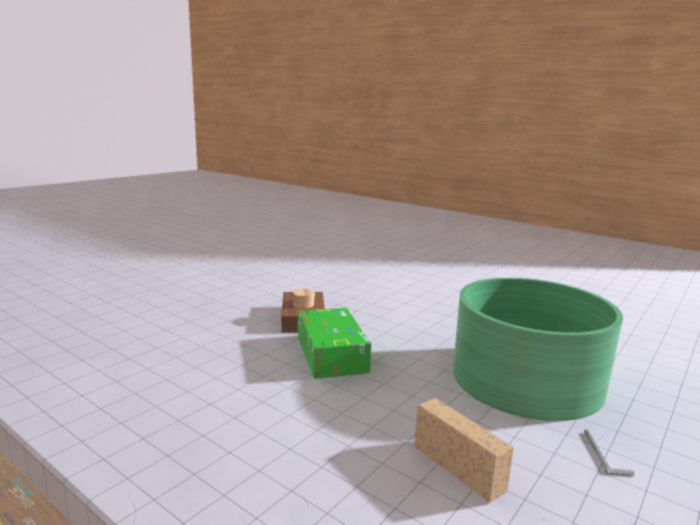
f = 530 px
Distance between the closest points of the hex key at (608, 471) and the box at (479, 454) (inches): 2.6
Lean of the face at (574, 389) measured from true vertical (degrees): 1
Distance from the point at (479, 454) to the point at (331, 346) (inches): 5.9
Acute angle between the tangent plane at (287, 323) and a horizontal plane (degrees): 90
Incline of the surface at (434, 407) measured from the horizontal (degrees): 1
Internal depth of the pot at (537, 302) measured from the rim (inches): 2.3
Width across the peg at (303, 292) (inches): 0.8
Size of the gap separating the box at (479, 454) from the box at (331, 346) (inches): 3.5
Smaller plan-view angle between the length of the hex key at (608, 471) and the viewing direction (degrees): 4
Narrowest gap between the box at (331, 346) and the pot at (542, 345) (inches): 2.6
